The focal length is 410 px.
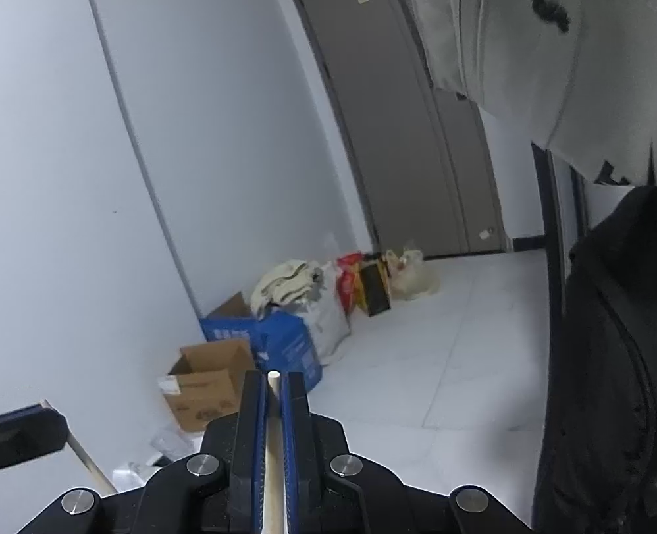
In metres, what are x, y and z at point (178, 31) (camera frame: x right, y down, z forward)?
(-0.588, -0.994, 1.399)

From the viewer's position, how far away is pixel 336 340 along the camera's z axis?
1646mm

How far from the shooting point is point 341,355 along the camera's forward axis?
5.387 feet

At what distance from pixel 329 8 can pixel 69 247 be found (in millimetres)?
2031

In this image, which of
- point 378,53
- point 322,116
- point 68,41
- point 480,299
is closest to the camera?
point 68,41

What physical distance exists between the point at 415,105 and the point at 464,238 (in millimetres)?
822

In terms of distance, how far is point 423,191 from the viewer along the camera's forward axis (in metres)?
2.335

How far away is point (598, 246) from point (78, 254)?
115.5 cm

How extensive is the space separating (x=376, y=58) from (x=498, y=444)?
80.26 inches

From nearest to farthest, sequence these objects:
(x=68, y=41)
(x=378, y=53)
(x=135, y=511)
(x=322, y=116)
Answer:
(x=135, y=511)
(x=68, y=41)
(x=378, y=53)
(x=322, y=116)

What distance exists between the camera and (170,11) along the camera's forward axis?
53.61 inches

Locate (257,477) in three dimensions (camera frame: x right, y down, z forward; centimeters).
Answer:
(-1.4, 4.5, 7.8)

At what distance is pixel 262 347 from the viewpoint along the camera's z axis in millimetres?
1283

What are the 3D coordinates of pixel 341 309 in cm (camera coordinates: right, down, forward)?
(5.5, 17.5, 168.7)

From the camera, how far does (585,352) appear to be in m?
0.280

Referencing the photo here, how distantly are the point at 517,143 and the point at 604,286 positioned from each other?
6.603 feet

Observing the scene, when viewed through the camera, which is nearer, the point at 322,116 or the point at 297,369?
the point at 297,369

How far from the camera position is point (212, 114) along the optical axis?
1542mm

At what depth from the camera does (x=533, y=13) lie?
13.2 cm

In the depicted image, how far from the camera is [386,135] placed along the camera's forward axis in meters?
2.294

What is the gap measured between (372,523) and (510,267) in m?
2.155

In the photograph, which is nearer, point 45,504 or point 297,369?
point 45,504

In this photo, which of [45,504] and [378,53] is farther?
[378,53]
